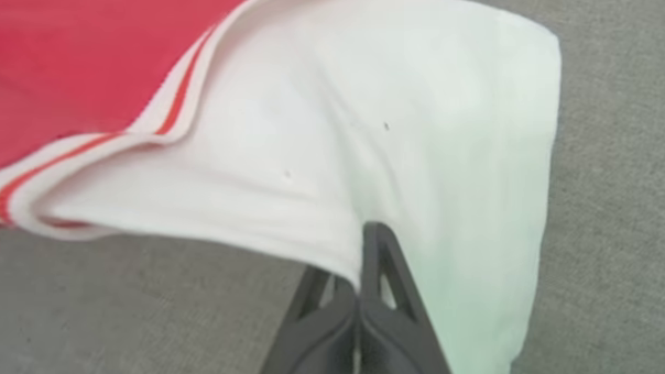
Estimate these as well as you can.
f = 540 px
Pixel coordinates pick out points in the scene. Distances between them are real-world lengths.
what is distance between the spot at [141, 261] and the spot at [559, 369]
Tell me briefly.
roughly 6.2 inches
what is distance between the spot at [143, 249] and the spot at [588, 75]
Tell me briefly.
roughly 8.2 inches
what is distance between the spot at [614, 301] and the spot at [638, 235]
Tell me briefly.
roughly 1.2 inches
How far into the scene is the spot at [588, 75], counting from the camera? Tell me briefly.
Looks like 9.7 inches.
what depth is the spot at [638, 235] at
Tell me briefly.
8.4 inches or so.
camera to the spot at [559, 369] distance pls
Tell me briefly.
Depth: 7.6 inches.
